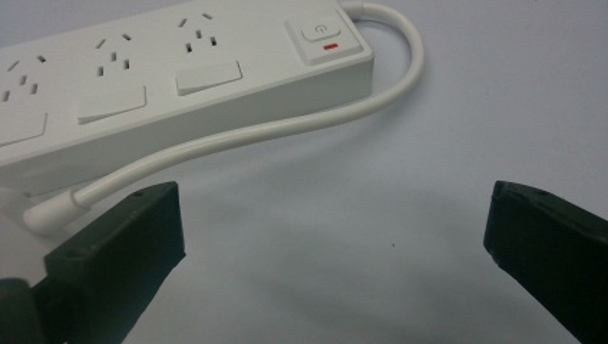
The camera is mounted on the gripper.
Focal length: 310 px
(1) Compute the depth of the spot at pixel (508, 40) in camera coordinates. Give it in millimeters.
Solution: Roughly 178 millimeters from the viewpoint.
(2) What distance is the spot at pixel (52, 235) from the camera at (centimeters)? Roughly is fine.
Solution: Depth: 12 centimeters.
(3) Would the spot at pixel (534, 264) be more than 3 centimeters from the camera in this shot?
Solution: yes
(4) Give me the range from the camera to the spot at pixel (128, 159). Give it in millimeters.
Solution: About 146 millimeters from the camera.
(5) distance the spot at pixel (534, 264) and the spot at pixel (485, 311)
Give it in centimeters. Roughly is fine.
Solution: Just about 4 centimeters.
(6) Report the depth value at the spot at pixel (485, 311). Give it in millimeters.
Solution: Approximately 107 millimeters.
